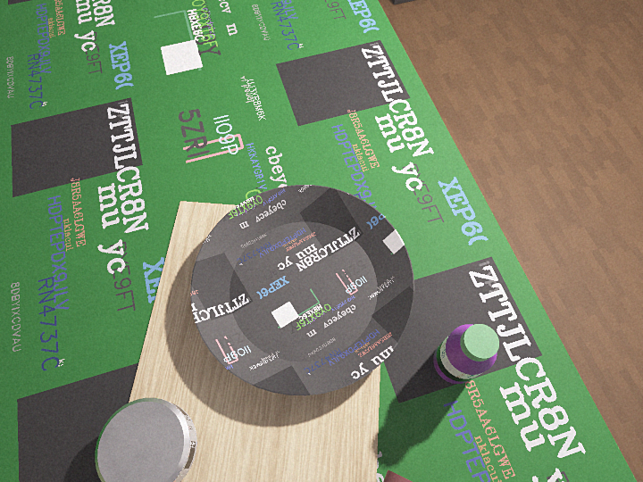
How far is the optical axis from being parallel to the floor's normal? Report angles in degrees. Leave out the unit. 26
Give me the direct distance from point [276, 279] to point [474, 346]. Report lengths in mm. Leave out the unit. 222
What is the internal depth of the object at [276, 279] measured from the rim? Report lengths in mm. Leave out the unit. 24
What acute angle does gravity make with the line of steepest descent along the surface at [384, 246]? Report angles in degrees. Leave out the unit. 55
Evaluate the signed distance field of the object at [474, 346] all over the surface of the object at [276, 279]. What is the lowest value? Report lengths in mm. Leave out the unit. 37
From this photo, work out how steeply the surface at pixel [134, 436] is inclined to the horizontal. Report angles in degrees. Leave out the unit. 0
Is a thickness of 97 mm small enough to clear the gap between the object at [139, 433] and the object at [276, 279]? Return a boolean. False
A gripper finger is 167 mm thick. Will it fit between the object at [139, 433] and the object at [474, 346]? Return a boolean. True
